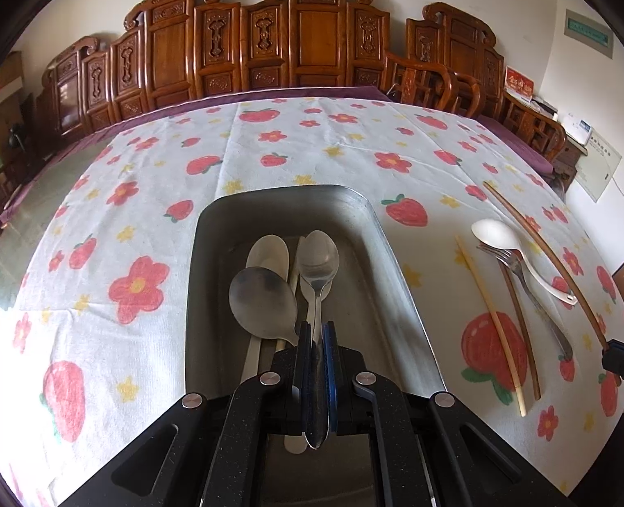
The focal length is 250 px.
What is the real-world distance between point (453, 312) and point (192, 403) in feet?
0.641

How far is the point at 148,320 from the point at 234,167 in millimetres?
216

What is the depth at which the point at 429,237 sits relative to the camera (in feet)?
0.770

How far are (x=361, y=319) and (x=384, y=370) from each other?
0.042 meters

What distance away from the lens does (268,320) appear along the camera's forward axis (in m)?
0.152

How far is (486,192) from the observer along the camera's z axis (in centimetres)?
30.4

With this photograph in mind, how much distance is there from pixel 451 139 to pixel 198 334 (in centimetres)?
53.3

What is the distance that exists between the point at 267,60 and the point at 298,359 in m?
1.240

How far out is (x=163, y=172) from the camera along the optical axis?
0.993 ft

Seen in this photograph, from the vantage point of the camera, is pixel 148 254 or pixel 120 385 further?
pixel 148 254

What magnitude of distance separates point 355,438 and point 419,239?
0.612 ft

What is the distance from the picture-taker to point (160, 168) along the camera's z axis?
0.311 m

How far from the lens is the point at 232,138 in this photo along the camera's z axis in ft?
1.183

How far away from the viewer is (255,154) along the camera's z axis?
0.324m

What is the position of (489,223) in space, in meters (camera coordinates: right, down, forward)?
(0.197, -0.036, 0.228)

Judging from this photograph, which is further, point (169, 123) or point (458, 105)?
point (458, 105)

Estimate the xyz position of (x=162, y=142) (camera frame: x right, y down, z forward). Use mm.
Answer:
(-275, -208, 373)

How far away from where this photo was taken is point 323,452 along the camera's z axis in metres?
0.117

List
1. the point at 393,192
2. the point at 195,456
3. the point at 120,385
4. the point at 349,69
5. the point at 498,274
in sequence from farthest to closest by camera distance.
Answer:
the point at 349,69 → the point at 393,192 → the point at 498,274 → the point at 120,385 → the point at 195,456

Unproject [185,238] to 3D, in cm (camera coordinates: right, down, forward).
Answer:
(-12.3, -1.6, 22.3)

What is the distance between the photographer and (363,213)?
183 mm

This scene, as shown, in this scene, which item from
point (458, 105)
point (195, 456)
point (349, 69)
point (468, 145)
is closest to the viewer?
point (195, 456)

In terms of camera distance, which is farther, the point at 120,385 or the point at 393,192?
the point at 393,192
